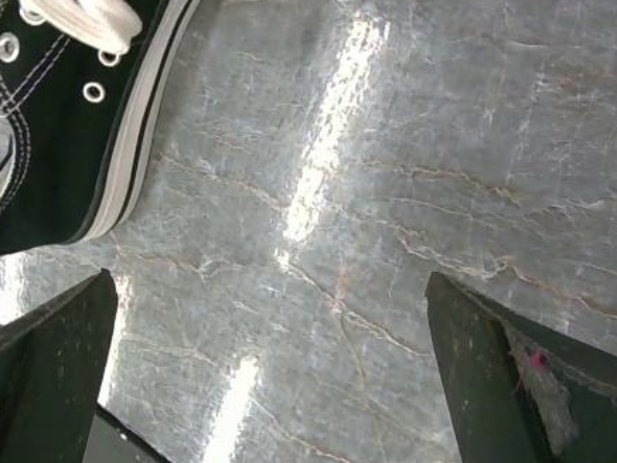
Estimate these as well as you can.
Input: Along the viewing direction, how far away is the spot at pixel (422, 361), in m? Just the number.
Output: 0.227
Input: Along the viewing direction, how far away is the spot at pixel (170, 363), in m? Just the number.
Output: 0.287
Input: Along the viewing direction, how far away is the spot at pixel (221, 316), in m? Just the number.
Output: 0.265
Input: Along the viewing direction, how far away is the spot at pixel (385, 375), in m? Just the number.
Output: 0.236
